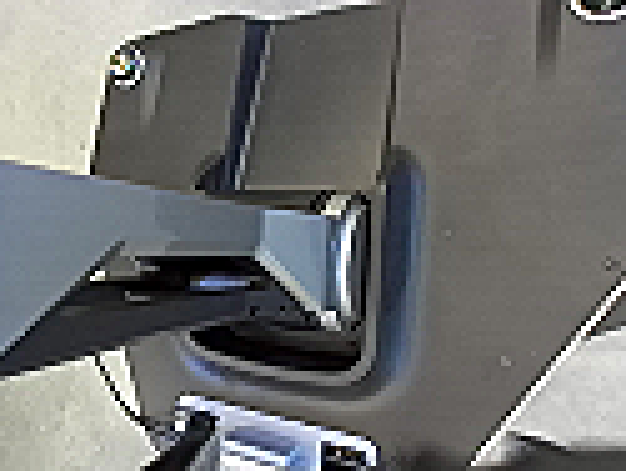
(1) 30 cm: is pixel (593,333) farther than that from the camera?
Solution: yep
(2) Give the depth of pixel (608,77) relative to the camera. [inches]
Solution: 14.7 in
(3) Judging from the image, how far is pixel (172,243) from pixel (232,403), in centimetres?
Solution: 29.4 cm
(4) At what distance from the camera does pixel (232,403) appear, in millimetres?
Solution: 460 mm
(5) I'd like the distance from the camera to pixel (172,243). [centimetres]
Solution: 21.9 cm
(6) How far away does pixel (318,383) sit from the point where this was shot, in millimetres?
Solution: 393 mm
